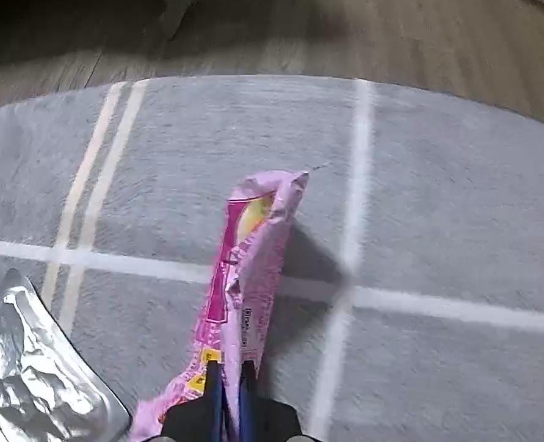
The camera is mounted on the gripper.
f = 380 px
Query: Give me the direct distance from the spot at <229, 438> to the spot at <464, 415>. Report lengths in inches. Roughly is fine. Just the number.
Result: 4
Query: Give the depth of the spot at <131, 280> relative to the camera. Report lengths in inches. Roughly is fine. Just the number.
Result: 6
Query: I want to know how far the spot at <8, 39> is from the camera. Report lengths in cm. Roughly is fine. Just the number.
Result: 62
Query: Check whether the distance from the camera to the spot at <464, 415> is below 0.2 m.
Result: yes
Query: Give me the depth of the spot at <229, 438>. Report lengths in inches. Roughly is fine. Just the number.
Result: 4
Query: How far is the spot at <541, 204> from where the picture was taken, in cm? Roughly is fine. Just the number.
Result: 15
